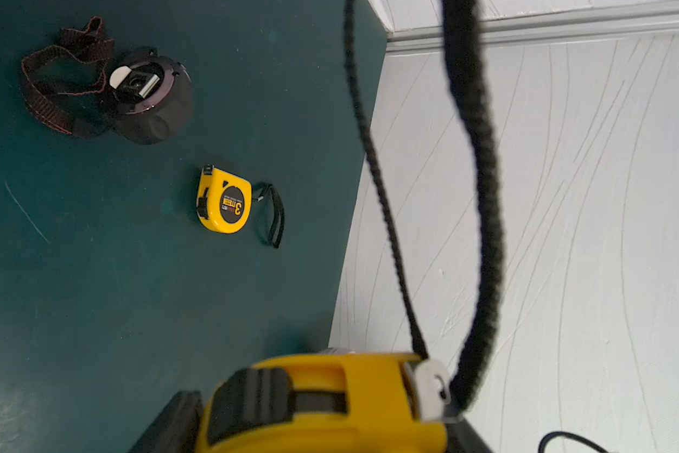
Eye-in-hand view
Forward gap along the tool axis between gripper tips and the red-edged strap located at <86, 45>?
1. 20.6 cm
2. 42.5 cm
1
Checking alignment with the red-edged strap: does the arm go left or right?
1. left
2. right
1
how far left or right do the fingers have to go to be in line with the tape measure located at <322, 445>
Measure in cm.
0.2 cm to the right
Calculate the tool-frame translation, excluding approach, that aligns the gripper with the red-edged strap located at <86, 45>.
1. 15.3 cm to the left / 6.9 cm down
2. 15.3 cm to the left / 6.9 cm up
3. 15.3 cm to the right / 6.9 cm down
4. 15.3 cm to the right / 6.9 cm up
2
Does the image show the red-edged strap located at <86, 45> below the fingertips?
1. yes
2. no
2
